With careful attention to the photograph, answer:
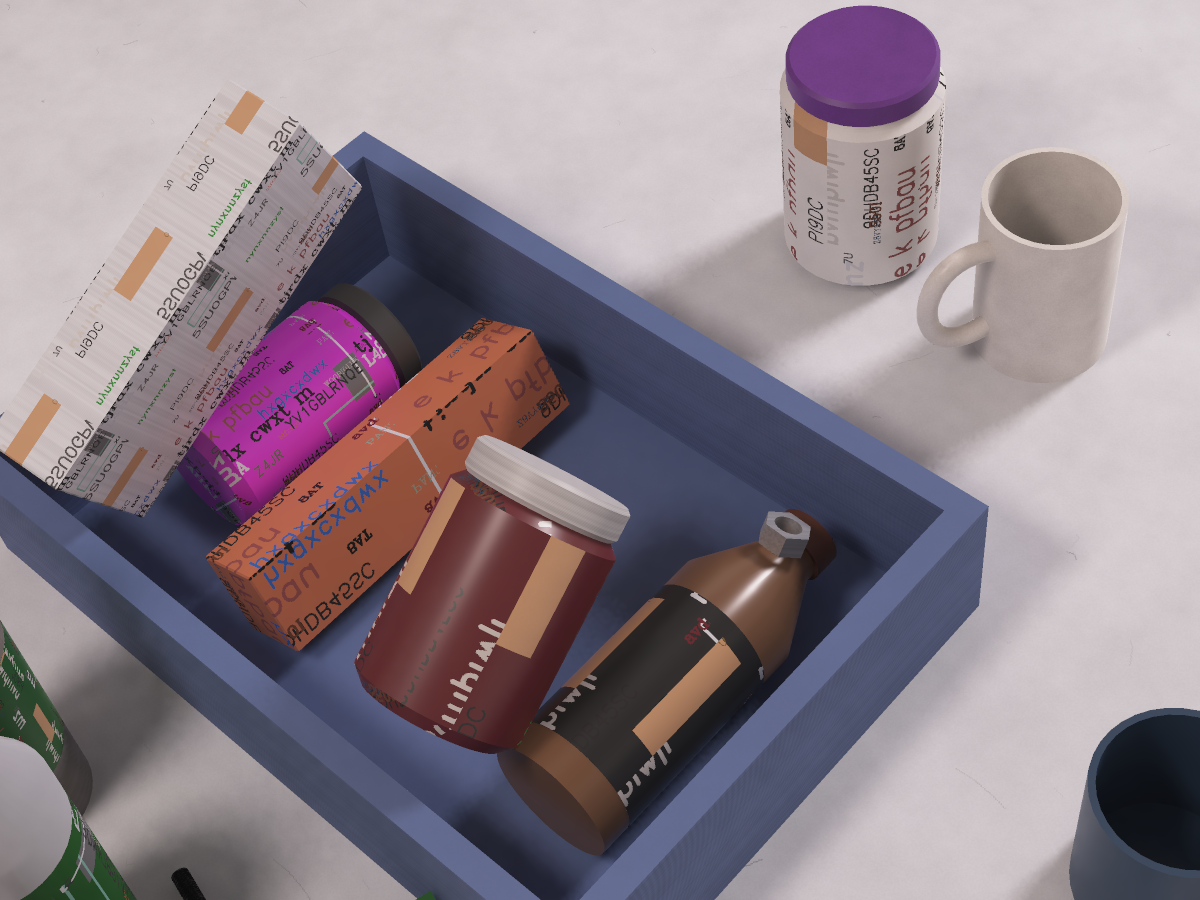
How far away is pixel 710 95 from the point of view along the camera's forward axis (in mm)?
1091

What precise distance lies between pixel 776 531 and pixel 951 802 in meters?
0.133

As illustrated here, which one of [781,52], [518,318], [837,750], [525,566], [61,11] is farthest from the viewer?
[61,11]

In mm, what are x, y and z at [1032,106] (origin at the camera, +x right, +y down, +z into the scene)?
(234, -186, 1060)

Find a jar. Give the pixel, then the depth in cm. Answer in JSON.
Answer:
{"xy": [298, 399], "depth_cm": 89.9}

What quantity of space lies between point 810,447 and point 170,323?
0.912 feet

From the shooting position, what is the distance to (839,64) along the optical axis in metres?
0.913

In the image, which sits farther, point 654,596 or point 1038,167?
point 1038,167

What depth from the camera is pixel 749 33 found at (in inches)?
44.06

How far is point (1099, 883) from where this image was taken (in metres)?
0.744

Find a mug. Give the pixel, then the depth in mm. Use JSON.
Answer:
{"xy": [1033, 284], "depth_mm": 891}

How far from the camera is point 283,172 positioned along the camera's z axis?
2.676 feet

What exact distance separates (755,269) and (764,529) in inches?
8.60

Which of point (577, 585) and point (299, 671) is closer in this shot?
point (577, 585)

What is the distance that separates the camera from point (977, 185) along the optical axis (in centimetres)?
102.8

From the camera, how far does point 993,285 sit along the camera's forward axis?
91.0 centimetres

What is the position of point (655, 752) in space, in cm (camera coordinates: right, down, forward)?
(2.2, 12.1, 78.5)

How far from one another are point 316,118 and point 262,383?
26.5cm

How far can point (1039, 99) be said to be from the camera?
3.487 ft
